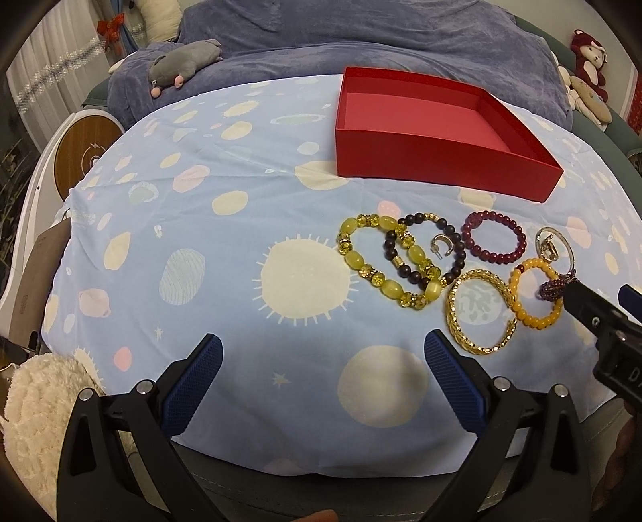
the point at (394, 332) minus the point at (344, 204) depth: -57 mm
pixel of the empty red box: (441, 151)
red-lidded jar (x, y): red-lidded jar not visible
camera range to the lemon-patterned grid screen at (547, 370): no lemon-patterned grid screen visible
